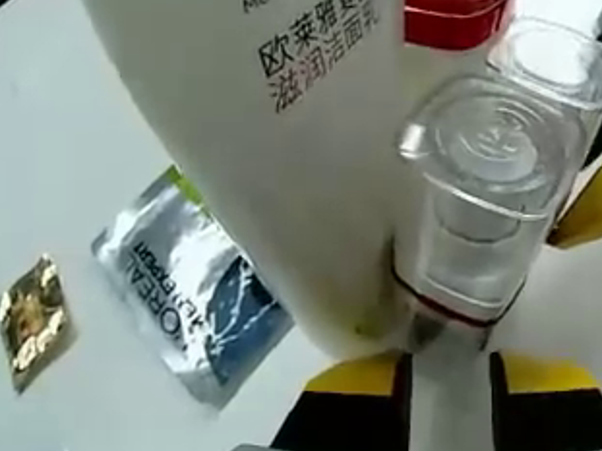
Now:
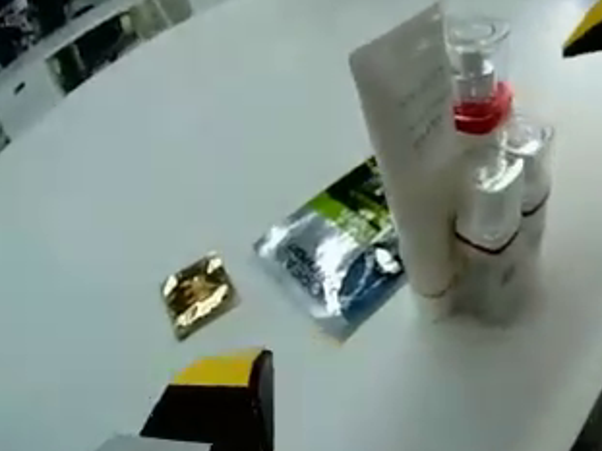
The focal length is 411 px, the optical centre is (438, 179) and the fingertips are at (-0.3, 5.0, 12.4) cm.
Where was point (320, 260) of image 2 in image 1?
[175, 271]
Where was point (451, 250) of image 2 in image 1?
[386, 294]
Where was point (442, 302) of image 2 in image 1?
[362, 347]
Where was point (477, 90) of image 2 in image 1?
out of view
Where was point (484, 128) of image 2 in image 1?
[463, 39]
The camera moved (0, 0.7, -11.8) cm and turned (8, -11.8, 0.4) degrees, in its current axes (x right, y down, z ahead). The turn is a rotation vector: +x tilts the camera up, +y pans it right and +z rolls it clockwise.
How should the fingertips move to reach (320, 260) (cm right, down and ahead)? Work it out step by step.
Match in image 1: (175, 271)
Lens distortion: too large to triangulate
Depth by eye ~ 29.5 cm
Right of the camera ~ -8.8 cm
Down from the camera ~ 6.1 cm
Offset = (right, down, depth) - fingertips = (-8.8, 6.1, 29.5) - (-0.3, 5.0, 12.4) = (-8.5, 1.1, 17.1) cm
Between the fingers? no
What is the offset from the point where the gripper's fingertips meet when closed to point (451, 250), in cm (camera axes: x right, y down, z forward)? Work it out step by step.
Match in image 1: (386, 294)
Lens distortion: small
Corrected for the turn = (386, 294) rotated by (-8, 11.8, -0.4) degrees = (472, 358)
Parallax in y = 358 - 250 = 108 px
Pixels from centre = 358 - 179 = 179 px
Depth = (focal length * move down - pixels from centre * move ahead) / parallax = (411 * 0.7 - 179 * (-11.8)) / 108 = (287.7 - (-2112.2)) / 108 = 2399.9 / 108 = 22.2 cm
Right of the camera = (x - centre x) * depth / focal length = (451 - 438) * 22.2 / 411 = 0.7 cm
Down from the camera = (y - centre y) * depth / focal length = (250 - 179) * 22.2 / 411 = 3.8 cm
Offset = (right, down, depth) - fingertips = (0.7, 3.8, 22.2) - (-0.3, 5.0, 12.4) = (1.0, -1.2, 9.8) cm
Between the fingers? no
